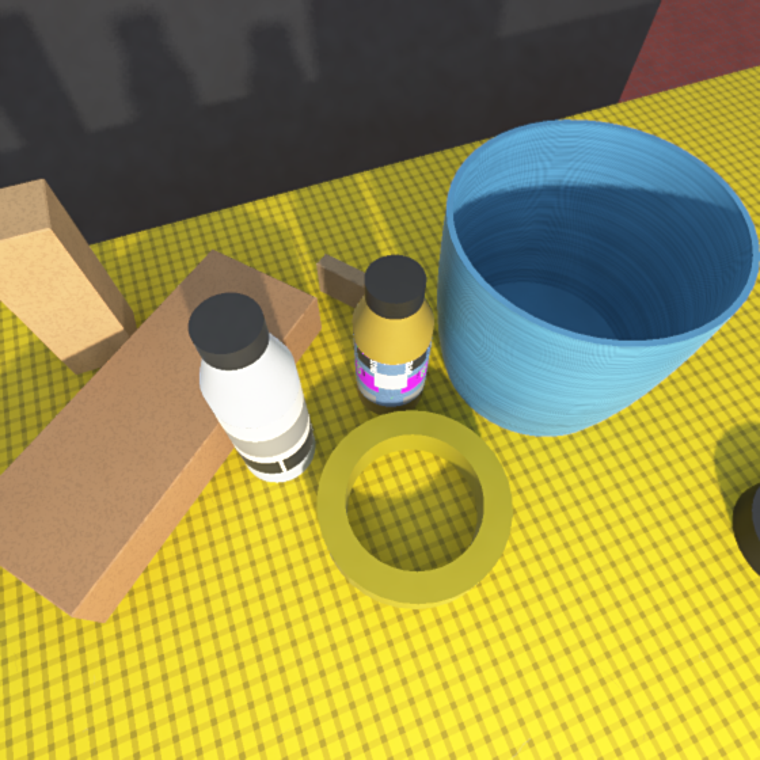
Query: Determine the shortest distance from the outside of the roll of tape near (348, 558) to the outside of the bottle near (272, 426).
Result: 1.4 cm
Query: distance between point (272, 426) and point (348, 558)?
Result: 8.1 cm
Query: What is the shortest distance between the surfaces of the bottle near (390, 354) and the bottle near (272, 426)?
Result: 3.7 cm
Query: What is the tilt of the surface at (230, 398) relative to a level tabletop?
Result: 71°
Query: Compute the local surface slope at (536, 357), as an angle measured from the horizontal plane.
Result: 89°
